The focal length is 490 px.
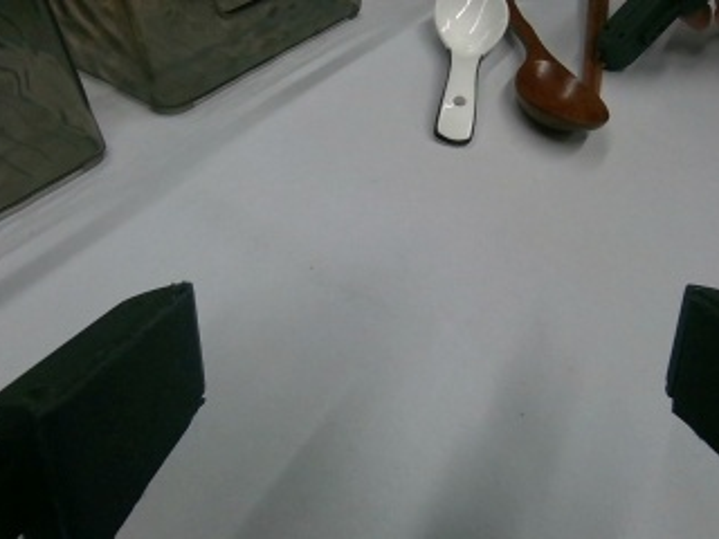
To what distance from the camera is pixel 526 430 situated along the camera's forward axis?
0.443 ft

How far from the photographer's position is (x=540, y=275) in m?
0.171

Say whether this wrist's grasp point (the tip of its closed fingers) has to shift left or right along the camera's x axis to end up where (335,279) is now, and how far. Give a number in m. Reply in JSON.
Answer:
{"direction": "left", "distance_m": 0.025}

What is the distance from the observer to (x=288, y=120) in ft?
0.721

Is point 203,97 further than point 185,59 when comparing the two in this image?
Yes

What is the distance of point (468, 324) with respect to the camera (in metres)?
0.157

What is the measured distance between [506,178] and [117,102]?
17.3 cm

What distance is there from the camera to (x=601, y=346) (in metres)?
0.154

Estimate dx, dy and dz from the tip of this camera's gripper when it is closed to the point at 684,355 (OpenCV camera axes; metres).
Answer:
(0.037, 0.007, -0.035)

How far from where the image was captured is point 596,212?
0.195 m

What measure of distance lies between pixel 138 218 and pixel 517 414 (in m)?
0.142

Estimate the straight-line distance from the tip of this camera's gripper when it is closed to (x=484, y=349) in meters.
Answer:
0.048

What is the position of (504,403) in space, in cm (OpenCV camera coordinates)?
(4.2, 3.9, 14.0)

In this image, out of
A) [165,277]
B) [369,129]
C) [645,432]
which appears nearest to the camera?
[645,432]

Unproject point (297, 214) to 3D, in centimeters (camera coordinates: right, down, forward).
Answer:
(-2.3, -2.0, 18.3)

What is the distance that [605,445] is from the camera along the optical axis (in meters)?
0.133

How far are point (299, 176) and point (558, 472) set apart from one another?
0.138 metres

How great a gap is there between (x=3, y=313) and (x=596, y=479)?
0.176m

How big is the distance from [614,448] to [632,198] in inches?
4.55

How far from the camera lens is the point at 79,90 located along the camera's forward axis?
17.7 centimetres

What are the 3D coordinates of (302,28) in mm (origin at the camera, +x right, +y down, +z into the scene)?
(-29, -125, 254)

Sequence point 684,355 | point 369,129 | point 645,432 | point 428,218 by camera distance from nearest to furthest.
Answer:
point 684,355 → point 645,432 → point 428,218 → point 369,129

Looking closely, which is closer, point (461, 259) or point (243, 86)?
point (461, 259)

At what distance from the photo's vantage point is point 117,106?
0.218m

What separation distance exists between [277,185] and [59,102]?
7.7 cm

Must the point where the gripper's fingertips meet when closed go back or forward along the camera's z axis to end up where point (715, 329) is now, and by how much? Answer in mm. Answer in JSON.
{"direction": "back", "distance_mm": 41}

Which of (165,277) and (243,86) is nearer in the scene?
(165,277)
